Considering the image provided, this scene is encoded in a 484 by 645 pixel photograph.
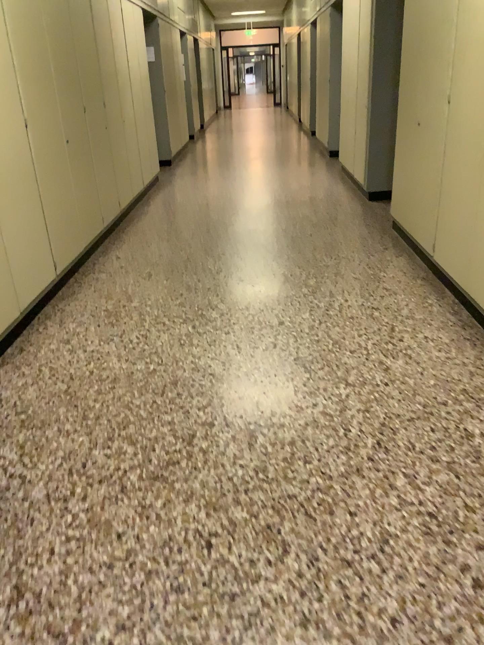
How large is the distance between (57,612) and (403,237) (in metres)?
3.75

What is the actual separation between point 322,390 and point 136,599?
1250mm

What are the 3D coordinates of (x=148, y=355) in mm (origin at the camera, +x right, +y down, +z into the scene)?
(-492, 213, 2867)

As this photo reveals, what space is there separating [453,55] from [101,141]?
305 centimetres

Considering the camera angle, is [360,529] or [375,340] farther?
[375,340]

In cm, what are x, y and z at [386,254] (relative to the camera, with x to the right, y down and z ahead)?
(113, -48, 420)

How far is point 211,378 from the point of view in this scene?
2631 millimetres

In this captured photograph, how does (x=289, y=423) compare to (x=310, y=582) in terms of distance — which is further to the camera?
(x=289, y=423)

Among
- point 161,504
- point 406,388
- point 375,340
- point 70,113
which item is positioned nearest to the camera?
point 161,504

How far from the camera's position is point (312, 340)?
9.60 feet

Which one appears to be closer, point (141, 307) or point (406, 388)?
point (406, 388)

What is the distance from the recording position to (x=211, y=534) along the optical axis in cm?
174

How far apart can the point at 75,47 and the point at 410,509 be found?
423 cm

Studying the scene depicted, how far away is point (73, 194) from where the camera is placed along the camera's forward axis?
407 cm

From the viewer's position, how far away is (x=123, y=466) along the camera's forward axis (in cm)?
207

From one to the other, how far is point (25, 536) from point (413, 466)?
1.38 meters

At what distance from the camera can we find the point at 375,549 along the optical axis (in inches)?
65.1

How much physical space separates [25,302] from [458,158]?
2667 millimetres

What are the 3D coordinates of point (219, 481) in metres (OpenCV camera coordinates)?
(-0.08, 0.61, 1.97)

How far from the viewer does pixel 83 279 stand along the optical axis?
3979mm

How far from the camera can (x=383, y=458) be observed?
203 centimetres

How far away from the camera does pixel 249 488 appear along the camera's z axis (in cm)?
192

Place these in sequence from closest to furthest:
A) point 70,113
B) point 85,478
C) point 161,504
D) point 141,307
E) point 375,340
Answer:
1. point 161,504
2. point 85,478
3. point 375,340
4. point 141,307
5. point 70,113
